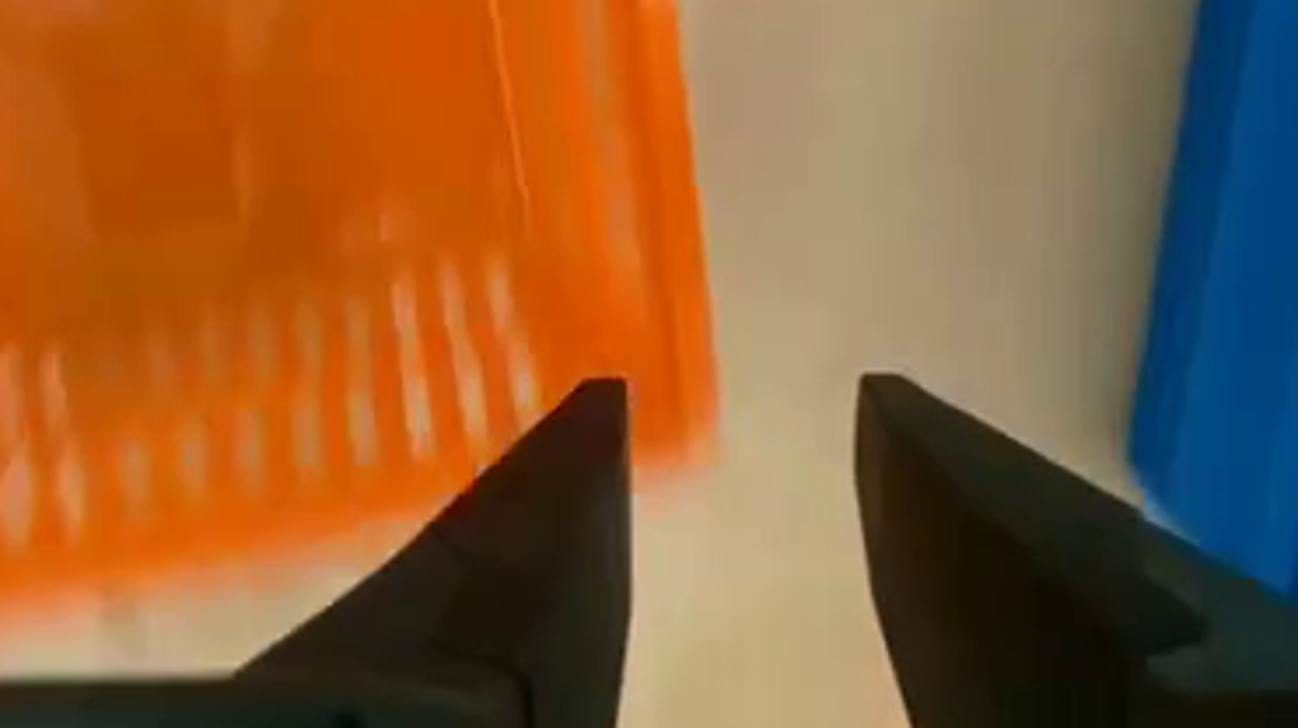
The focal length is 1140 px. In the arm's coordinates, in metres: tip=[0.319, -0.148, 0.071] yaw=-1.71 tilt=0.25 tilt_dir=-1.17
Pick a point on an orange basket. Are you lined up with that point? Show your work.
Orange basket: pixel (152, 117)
Where the gripper would land: (596, 255)
Error right in the image ≈ -0.066 m
Error up in the image ≈ 0.024 m
Image right, in the arm's axes = (cos(yaw), sin(yaw)) = (cos(-1.71), sin(-1.71)) = (-0.139, -0.990)
Image up, in the arm's axes = (-sin(yaw), cos(yaw)) = (0.990, -0.139)
Move = error right × image right + error up × image up = -0.066 × (-0.139, -0.990) + 0.024 × (0.990, -0.139) = (0.033, 0.062) m
Target = tip + move = (0.319, -0.148) + (0.033, 0.062) = (0.352, -0.086) m
Distance to move = √(0.033² + 0.062²) = 0.070 m
Lined up (within 0.02 m)? 0.070 ≥ 0.02, so no
